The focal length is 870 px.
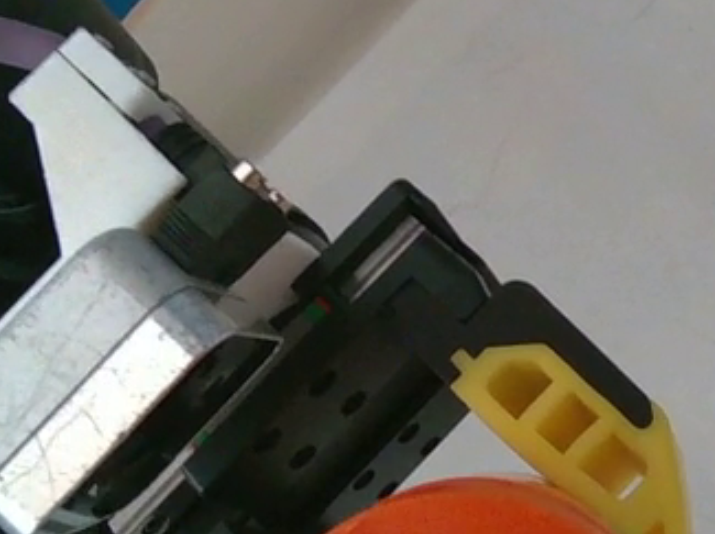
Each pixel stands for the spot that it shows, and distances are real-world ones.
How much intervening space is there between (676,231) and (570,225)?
67 millimetres

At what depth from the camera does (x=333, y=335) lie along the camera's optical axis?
181mm

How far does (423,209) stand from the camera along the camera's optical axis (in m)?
0.18

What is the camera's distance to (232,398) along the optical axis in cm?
18.0

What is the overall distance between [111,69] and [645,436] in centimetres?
11.2

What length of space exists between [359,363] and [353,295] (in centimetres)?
1.4

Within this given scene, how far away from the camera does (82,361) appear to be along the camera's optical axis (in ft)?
0.39

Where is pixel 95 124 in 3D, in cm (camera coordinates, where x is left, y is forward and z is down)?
(3.8, 13.5, -2.1)

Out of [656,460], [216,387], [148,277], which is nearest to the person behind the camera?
[148,277]

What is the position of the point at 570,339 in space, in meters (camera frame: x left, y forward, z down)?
(-0.041, 0.164, 0.014)

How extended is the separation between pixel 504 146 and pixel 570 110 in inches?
1.93

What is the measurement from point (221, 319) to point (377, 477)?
0.09 meters

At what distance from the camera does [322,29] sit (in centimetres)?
75.2

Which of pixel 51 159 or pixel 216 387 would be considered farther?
pixel 216 387

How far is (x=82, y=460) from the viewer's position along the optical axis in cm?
11.8

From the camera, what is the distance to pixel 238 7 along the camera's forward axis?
0.72m

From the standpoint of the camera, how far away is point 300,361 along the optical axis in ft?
0.59

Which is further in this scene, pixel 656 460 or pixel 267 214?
pixel 656 460

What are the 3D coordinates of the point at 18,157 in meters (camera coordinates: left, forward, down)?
(0.071, 0.194, -0.023)

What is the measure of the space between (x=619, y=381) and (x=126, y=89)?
10.0cm

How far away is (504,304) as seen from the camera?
0.550 feet

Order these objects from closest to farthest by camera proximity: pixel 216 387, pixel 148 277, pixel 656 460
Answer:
pixel 148 277 < pixel 656 460 < pixel 216 387
